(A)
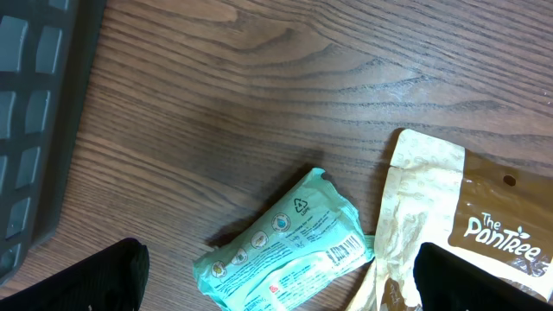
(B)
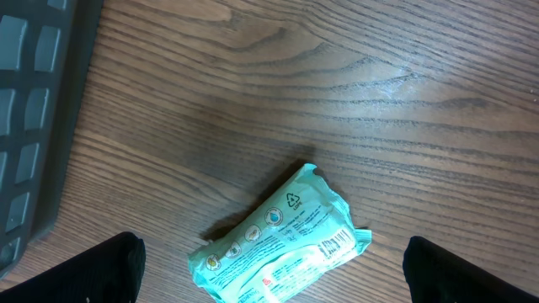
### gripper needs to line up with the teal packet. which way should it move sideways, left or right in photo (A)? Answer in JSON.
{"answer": "right"}

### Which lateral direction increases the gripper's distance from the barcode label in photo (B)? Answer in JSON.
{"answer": "left"}

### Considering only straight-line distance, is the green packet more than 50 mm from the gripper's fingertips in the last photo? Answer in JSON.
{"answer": true}

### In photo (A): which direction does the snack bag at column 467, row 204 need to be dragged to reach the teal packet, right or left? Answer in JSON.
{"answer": "left"}

